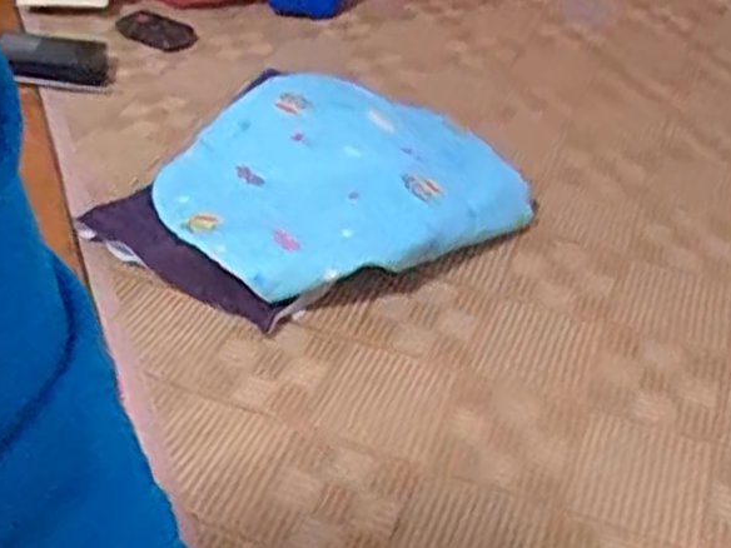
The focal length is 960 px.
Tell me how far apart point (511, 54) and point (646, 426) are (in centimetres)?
72.2

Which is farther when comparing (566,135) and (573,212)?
(566,135)

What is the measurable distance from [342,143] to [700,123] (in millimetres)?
489

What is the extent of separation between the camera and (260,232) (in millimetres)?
894

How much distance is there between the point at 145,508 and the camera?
332mm

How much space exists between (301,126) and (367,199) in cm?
14.7

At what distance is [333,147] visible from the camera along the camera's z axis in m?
0.981

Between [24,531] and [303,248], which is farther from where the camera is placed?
[303,248]

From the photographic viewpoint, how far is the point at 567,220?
101.7 centimetres

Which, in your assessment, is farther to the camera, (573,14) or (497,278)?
(573,14)

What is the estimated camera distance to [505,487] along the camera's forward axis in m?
0.723

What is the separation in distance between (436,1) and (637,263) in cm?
61.7

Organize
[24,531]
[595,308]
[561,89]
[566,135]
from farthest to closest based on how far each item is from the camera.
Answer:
1. [561,89]
2. [566,135]
3. [595,308]
4. [24,531]

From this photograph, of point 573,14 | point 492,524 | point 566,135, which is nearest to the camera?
point 492,524

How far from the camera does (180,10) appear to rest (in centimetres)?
137.4

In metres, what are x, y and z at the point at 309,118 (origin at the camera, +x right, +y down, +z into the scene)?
(-0.059, -0.166, 1.019)

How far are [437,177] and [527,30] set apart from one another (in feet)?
1.672

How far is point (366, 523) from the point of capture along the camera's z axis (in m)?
0.696

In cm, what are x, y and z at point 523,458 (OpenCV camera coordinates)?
(12.2, 14.3, 74.2)

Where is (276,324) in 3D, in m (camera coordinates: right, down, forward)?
(-0.079, 0.045, 0.848)

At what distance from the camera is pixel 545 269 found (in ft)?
2.997

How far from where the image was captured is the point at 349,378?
0.816 meters

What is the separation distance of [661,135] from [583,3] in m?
0.409
